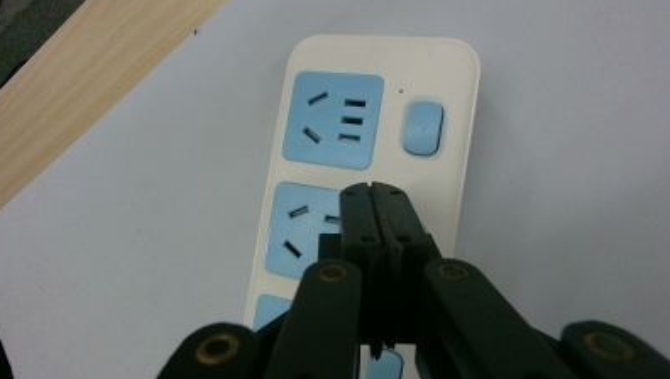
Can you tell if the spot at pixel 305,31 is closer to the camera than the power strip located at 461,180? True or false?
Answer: False
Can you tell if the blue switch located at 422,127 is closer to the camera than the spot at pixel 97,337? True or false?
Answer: True
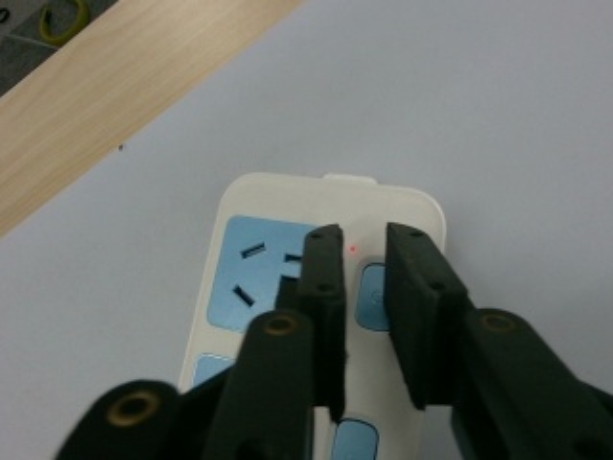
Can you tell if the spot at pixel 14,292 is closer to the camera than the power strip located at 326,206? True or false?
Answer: False
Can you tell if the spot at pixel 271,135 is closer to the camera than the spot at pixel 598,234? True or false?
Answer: False
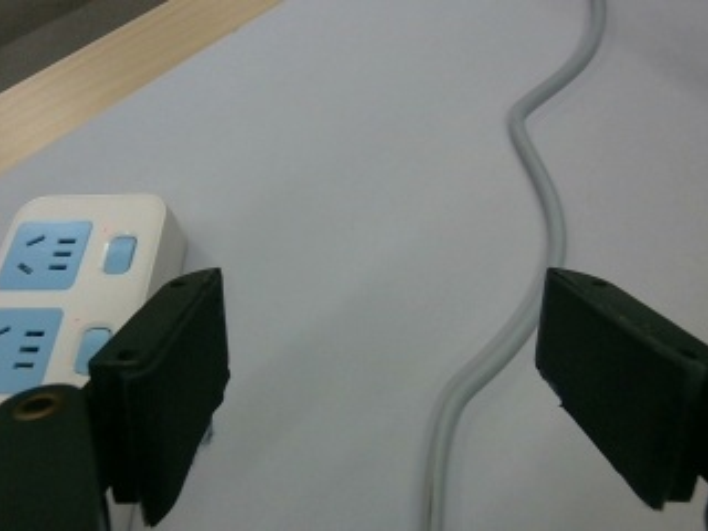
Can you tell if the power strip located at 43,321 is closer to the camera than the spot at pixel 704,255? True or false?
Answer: True
